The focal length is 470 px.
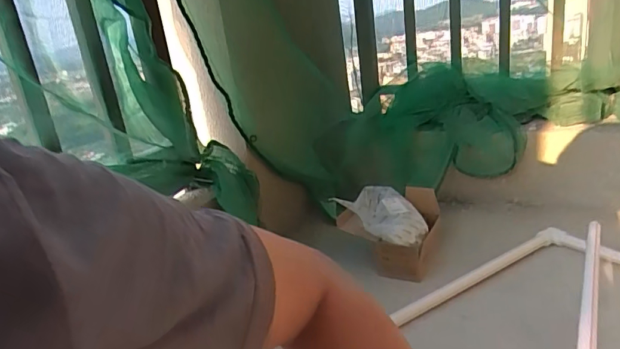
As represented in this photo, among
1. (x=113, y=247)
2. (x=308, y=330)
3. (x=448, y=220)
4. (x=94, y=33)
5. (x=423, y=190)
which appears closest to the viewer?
(x=113, y=247)

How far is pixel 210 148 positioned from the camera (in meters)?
1.064

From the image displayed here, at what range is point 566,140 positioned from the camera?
116.6 centimetres

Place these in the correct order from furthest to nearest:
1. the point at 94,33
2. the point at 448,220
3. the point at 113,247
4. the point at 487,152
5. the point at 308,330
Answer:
the point at 448,220
the point at 487,152
the point at 94,33
the point at 308,330
the point at 113,247

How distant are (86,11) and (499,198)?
3.497 feet

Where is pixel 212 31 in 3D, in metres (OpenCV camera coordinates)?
(-0.212, -0.313, 1.050)

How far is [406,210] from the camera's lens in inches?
40.35

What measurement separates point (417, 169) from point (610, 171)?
1.549 feet

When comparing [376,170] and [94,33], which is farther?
[376,170]

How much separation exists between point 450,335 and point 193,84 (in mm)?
817

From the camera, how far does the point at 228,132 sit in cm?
116.2

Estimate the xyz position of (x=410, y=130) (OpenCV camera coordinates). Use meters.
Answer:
(0.289, -0.125, 1.344)

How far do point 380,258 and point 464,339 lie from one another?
10.87 inches

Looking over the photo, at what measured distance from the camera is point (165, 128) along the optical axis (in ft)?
3.326

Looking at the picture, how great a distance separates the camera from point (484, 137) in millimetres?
1225

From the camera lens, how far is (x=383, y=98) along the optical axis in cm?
141.6

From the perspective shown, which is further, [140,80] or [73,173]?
[140,80]

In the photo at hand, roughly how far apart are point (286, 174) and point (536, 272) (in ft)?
2.076

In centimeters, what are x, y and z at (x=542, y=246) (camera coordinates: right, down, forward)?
(52.7, 16.3, 104.5)

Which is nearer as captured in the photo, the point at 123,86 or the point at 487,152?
the point at 123,86

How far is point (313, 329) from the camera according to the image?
32.7cm

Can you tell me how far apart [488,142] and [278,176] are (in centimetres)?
56.1

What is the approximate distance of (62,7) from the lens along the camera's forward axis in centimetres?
86.4
